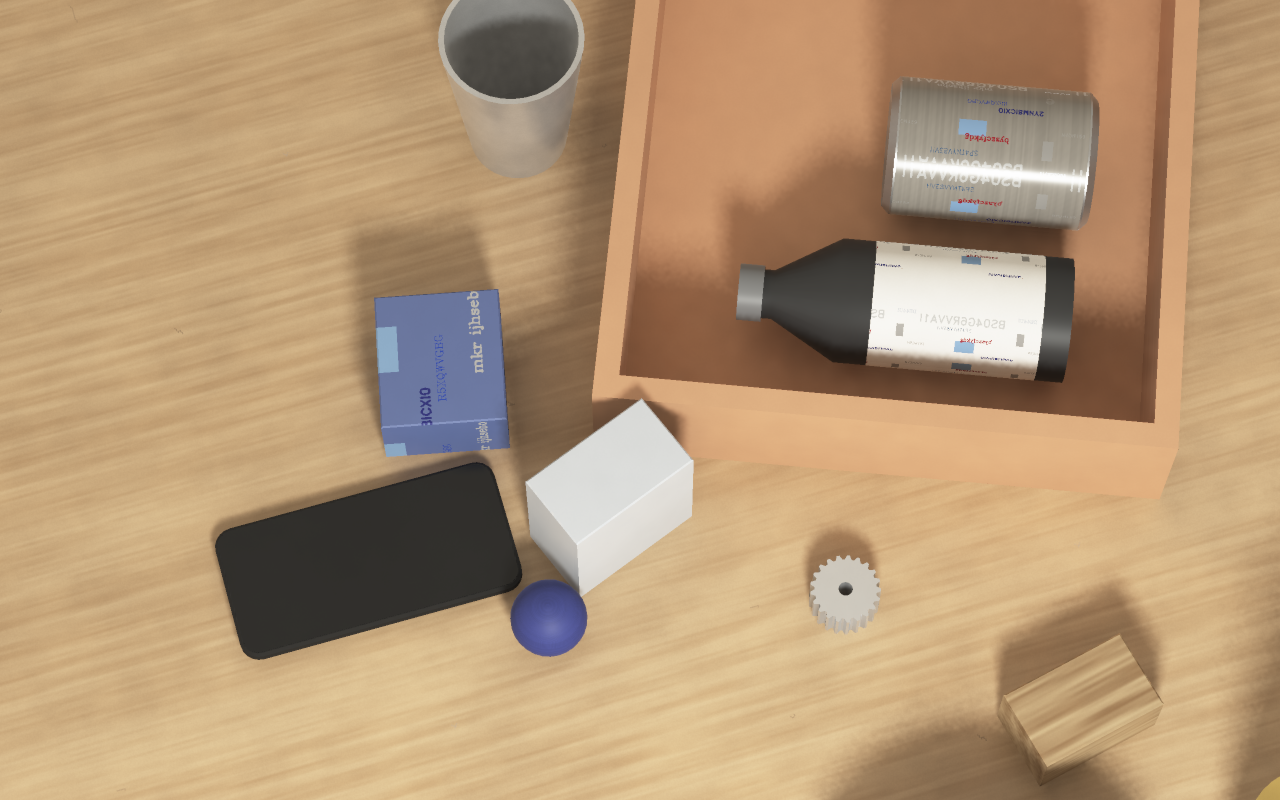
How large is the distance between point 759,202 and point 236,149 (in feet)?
0.946

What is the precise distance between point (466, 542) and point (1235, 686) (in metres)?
0.406

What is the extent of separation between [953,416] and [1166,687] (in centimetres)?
18.1

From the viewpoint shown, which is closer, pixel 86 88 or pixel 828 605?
pixel 828 605

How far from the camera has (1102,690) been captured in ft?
6.107

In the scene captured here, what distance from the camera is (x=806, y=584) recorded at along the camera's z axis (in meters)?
1.923

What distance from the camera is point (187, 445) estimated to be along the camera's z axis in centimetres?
195.3

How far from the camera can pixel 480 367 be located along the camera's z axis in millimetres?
1922

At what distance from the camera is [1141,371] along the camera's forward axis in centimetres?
196.4

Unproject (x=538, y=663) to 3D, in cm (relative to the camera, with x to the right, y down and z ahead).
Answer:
(-5.3, 13.7, 190.8)

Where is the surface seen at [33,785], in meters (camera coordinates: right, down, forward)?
(-0.311, 0.198, 1.884)

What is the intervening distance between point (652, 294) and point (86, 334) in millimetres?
305

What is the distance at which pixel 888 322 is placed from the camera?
1911mm

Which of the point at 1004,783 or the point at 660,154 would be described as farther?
the point at 660,154

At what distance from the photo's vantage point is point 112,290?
6.516ft

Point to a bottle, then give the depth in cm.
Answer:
(922,307), 190.9 cm

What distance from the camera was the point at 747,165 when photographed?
79.10 inches

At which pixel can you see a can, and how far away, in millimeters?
(990, 153), 1934 millimeters

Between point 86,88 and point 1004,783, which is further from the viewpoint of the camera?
point 86,88
